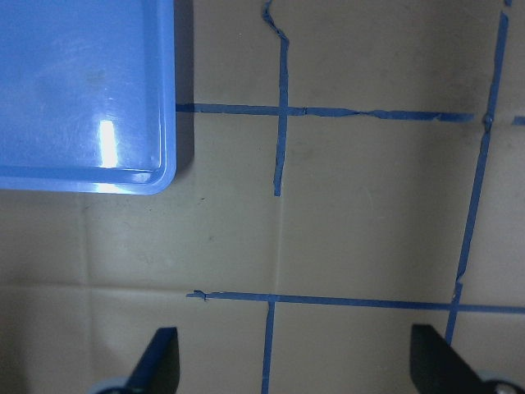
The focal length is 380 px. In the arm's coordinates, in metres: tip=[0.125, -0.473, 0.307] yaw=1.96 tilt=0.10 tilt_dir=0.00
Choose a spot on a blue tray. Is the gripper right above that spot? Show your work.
Blue tray: pixel (88, 65)
Where the gripper would land: (283, 198)
Error right in the image ≈ -0.222 m
Error up in the image ≈ 0.160 m
Image right, in the arm's axes = (cos(yaw), sin(yaw)) = (cos(1.96), sin(1.96)) = (-0.379, 0.925)
Image up, in the arm's axes = (-sin(yaw), cos(yaw)) = (-0.925, -0.379)
Move = error right × image right + error up × image up = -0.222 × (-0.379, 0.925) + 0.160 × (-0.925, -0.379) = (-0.064, -0.266) m
Goal = tip + move = (0.125, -0.473) + (-0.064, -0.266) = (0.061, -0.739) m
Distance to move = √((-0.064)² + (-0.266)²) = 0.274 m
Lined up (within 0.02 m)? 0.274 ≥ 0.02, so no
